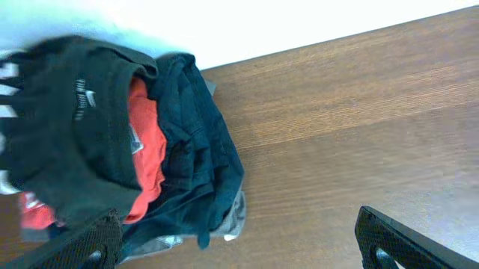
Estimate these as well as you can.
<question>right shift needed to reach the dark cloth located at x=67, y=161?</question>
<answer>nope</answer>
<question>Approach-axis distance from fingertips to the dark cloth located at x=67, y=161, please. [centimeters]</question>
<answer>12.8 centimeters</answer>
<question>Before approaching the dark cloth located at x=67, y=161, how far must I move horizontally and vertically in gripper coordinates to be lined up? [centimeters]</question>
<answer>16.8 centimeters to the left, then 5.4 centimeters down</answer>
